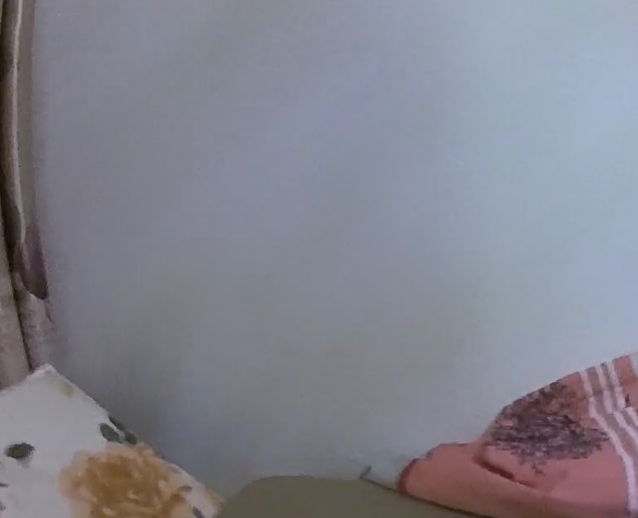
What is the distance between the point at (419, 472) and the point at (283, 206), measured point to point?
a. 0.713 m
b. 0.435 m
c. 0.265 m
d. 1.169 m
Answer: b.
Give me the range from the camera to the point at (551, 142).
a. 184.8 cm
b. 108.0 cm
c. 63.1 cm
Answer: c.
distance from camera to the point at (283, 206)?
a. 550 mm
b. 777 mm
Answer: b.
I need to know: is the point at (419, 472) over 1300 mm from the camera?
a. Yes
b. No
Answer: b.
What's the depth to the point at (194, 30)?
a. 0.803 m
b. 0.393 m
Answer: a.
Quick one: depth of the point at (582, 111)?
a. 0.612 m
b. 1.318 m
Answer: a.
